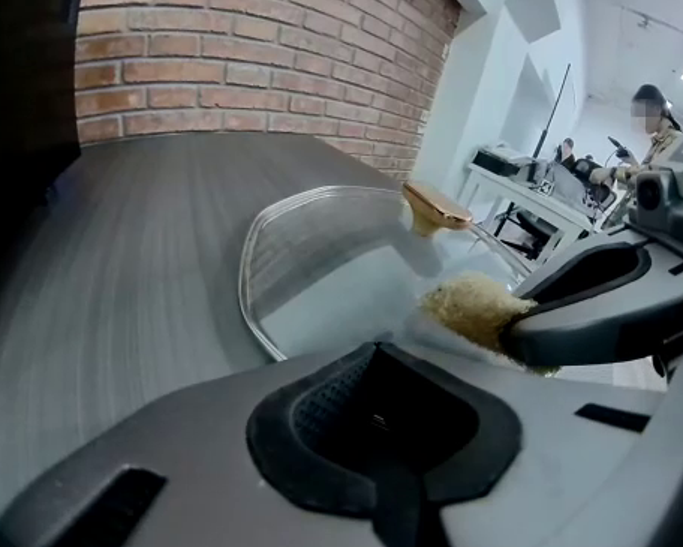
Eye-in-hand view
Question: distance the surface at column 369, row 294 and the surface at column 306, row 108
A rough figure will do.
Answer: 63 centimetres

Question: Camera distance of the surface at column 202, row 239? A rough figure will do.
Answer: 19 centimetres

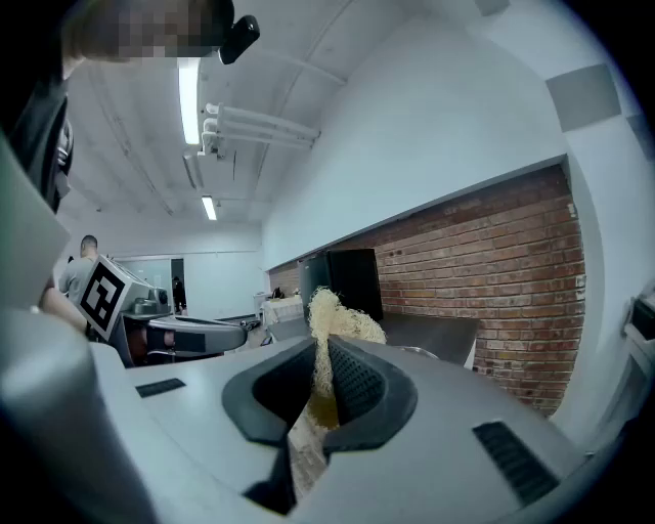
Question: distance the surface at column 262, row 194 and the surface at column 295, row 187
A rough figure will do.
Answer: 152 centimetres

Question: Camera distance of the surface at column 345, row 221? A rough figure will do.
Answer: 133 centimetres

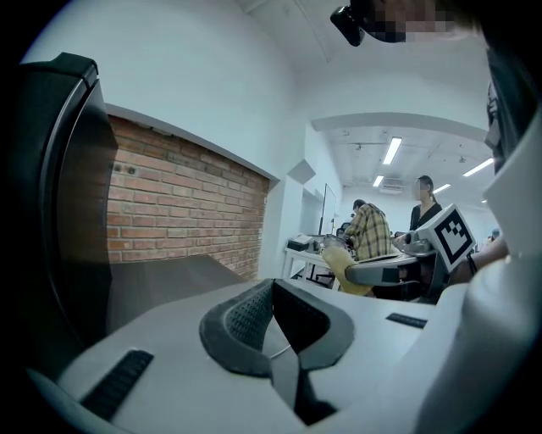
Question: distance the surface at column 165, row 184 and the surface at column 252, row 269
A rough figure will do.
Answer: 103 centimetres

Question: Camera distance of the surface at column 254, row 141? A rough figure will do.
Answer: 85 centimetres

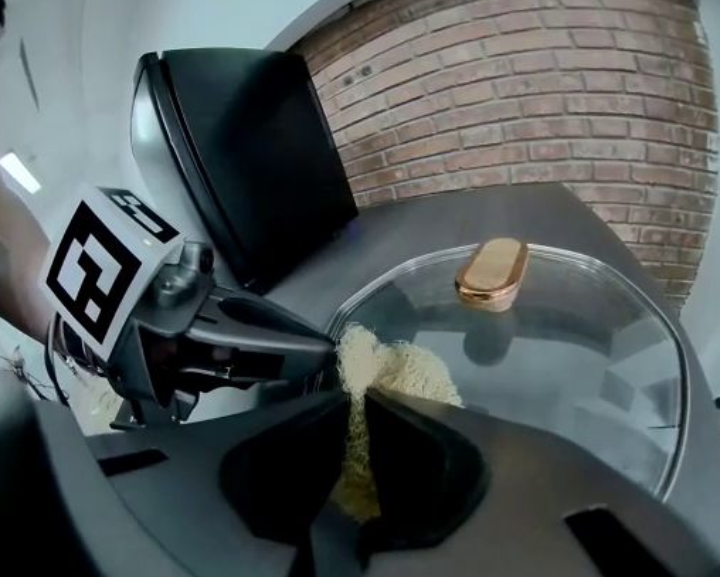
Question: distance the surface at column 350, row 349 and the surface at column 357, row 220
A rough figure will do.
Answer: 56 centimetres

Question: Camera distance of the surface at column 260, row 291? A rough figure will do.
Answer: 37 centimetres

